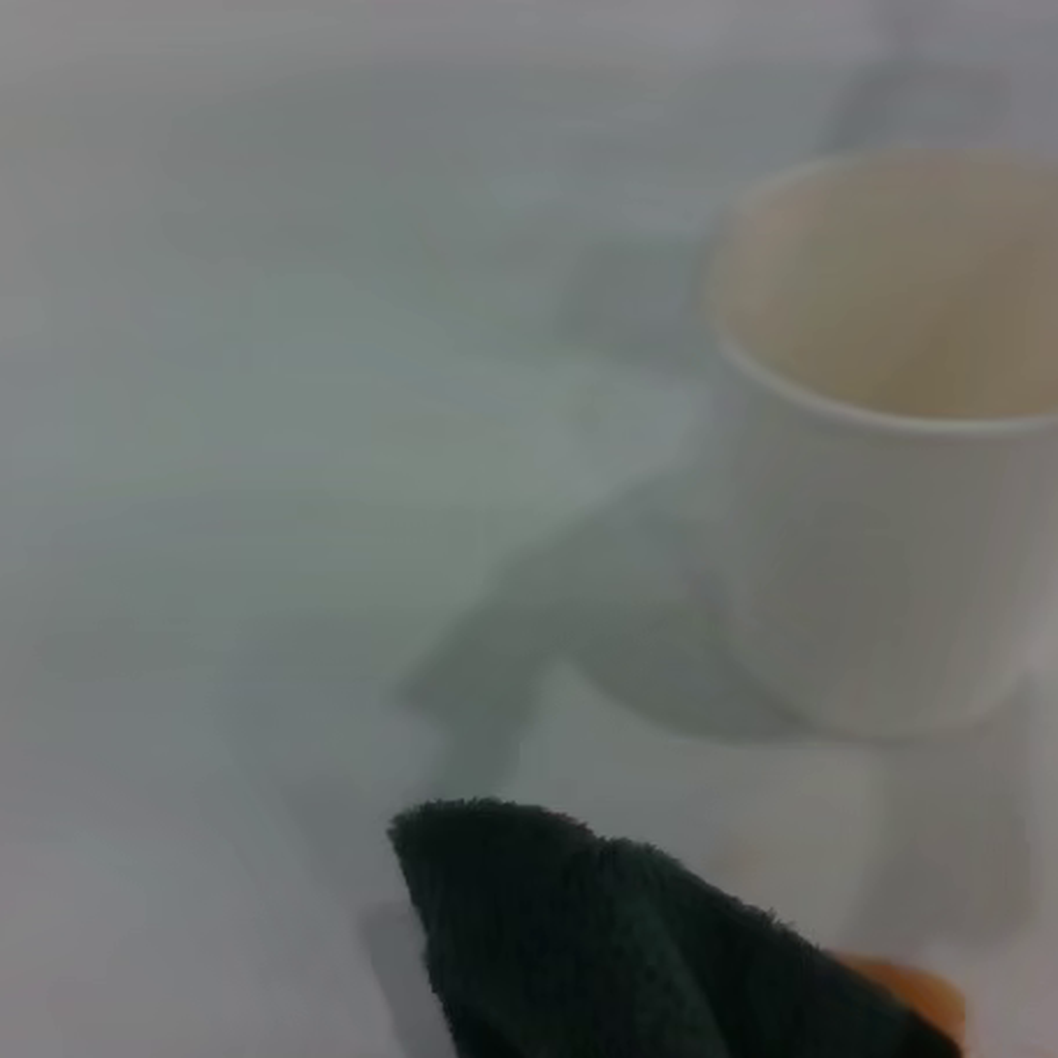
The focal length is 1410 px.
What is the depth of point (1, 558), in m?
0.31
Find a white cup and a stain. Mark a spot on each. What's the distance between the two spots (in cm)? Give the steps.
White cup: at (910, 302), depth: about 24.4 cm
Stain: at (945, 1003), depth: about 21.5 cm
Gap in the image plane: about 11.1 cm
Depth gap = 24.4 - 21.5 = 2.9 cm
Total distance = sqrt(gap in the image plane^2 + depth gap^2) = sqrt(11.1^2 + 2.9^2) = 11.5 cm
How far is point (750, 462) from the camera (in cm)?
21.3
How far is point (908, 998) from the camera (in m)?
0.22
